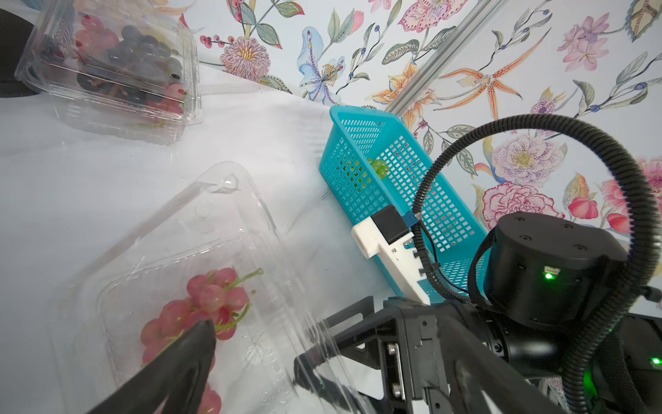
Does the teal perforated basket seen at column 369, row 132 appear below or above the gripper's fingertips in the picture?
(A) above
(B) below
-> (A)
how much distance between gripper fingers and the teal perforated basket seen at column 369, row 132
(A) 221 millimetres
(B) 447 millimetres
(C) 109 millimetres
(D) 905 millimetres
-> (B)
